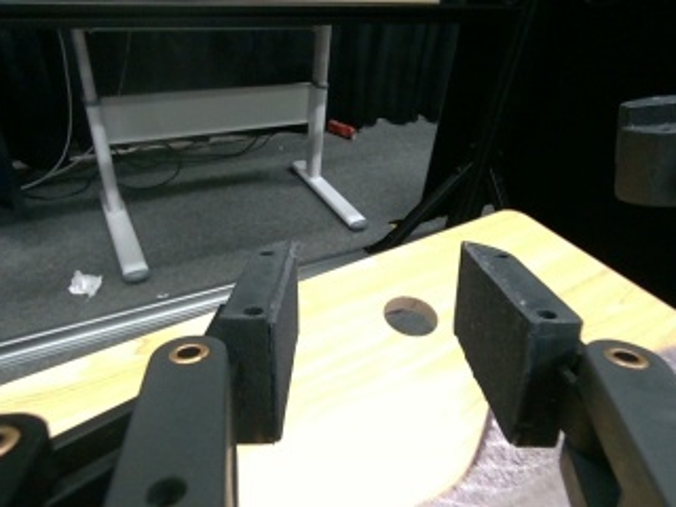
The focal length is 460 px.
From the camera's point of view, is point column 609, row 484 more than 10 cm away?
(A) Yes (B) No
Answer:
(B)
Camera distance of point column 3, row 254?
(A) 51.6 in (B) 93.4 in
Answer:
(A)
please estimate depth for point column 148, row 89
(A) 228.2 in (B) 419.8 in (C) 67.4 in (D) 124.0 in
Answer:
(C)
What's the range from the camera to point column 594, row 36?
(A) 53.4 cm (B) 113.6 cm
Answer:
(B)
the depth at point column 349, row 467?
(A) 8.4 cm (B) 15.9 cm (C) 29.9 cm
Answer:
(C)
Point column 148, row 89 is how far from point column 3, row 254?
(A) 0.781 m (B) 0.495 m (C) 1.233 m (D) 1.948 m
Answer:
(A)
